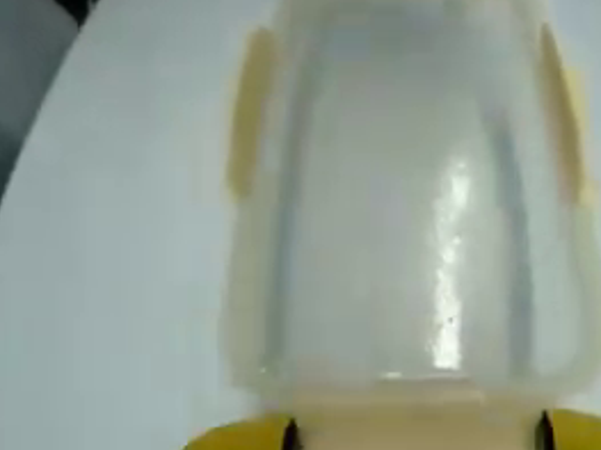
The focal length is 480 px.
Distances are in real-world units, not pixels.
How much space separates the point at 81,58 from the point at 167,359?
0.207 meters

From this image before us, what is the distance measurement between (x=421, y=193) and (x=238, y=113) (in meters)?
0.110

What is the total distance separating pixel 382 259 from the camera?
0.596 feet

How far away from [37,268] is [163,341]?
0.086 metres

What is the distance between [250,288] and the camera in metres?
0.196

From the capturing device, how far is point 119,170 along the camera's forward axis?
24.5 centimetres

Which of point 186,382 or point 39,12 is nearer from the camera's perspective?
point 186,382

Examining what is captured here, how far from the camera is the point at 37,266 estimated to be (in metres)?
0.229

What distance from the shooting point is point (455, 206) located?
18.6cm

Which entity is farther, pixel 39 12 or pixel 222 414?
pixel 39 12

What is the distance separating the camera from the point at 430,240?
18.1 centimetres

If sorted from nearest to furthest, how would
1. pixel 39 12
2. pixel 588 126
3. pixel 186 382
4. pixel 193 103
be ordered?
pixel 186 382 → pixel 588 126 → pixel 193 103 → pixel 39 12

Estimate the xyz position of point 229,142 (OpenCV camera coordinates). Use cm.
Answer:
(-3.7, -4.1, 24.2)

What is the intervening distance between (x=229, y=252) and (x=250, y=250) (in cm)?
1.6

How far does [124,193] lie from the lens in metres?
0.239

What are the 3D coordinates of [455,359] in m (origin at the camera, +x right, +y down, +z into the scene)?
(0.052, 0.048, 0.159)

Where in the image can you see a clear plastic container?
(412,218)

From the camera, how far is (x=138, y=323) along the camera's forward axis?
0.210m
